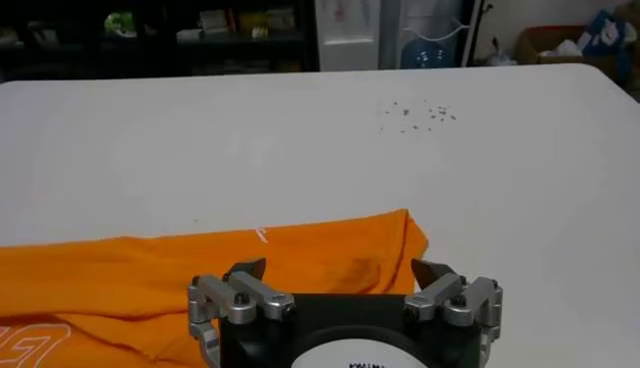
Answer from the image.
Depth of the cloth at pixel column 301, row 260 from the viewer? It's 0.329 metres away.
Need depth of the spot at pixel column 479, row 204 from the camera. I'd say 0.366 metres.
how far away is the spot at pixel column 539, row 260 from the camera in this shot The spot at pixel column 539, row 260 sits about 0.311 metres away.
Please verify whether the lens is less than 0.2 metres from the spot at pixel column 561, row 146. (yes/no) no
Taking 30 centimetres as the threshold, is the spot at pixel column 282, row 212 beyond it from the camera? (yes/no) yes
